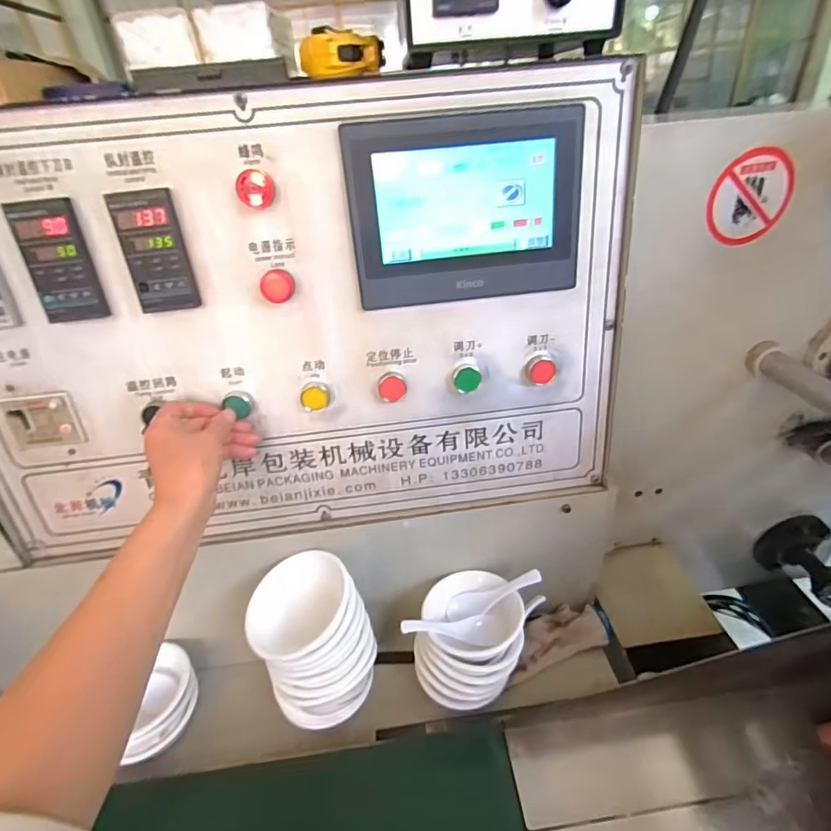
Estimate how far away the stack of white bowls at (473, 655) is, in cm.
56.4
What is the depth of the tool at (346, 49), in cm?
40.5
